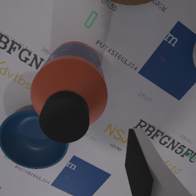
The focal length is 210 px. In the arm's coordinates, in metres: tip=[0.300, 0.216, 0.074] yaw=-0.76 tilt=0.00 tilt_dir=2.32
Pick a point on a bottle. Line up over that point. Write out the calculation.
Bottle: at (69, 92)
Spot straight below the gripper: (61, 123)
Offset right in the picture ≈ 0.005 m
Offset up in the picture ≈ 0.015 m
Picture right, in the arm's axes = (cos(yaw), sin(yaw)) = (cos(-0.76), sin(-0.76)) = (0.725, -0.689)
Picture up, in the arm's axes = (-sin(yaw), cos(yaw)) = (0.689, 0.725)
Move = offset right × picture right + offset up × picture up = 0.005 × (0.725, -0.689) + 0.015 × (0.689, 0.725) = (0.014, 0.007) m
Target = tip + move = (0.300, 0.216) + (0.014, 0.007) = (0.314, 0.223) m
Length of the move = √(0.014² + 0.007²) = 0.016 m
Lined up before moving (within 0.02 m)? 0.016 < 0.02, so yes
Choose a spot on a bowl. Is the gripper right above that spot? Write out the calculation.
Bowl: at (29, 142)
Spot straight below the gripper: (61, 123)
Offset right in the picture ≈ -0.058 m
Offset up in the picture ≈ -0.100 m
Picture right, in the arm's axes = (cos(yaw), sin(yaw)) = (cos(-0.76), sin(-0.76)) = (0.725, -0.689)
Picture up, in the arm's axes = (-sin(yaw), cos(yaw)) = (0.689, 0.725)
Move = offset right × picture right + offset up × picture up = -0.058 × (0.725, -0.689) + (-0.100) × (0.689, 0.725) = (-0.111, -0.033) m
Target = tip + move = (0.300, 0.216) + (-0.111, -0.033) = (0.189, 0.183) m
Length of the move = √((-0.111)² + (-0.033)²) = 0.116 m
Lined up (within 0.02 m)? 0.116 ≥ 0.02, so no
